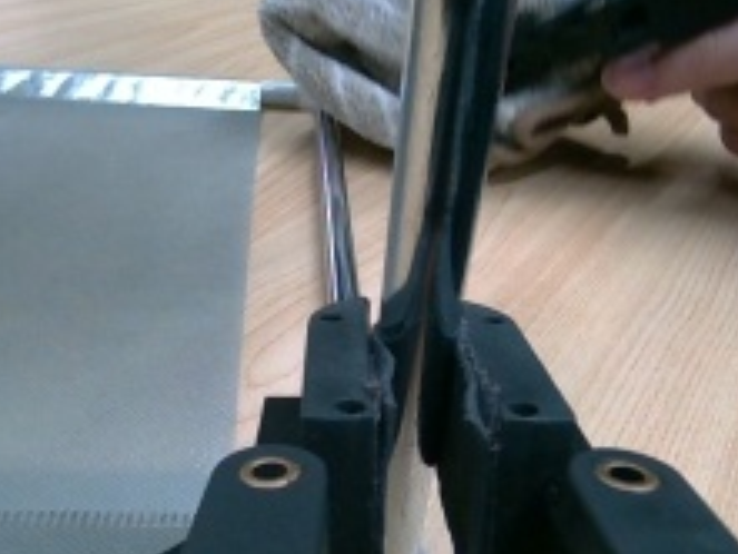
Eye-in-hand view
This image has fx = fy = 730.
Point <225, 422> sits 6.8 in from the camera.
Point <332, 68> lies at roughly 11.2 in from the camera.
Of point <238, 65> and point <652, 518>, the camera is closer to point <652, 518>.
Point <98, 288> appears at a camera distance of 8.2 in.
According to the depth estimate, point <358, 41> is 11.0 in from the camera.
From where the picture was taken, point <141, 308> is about 8.1 in away.
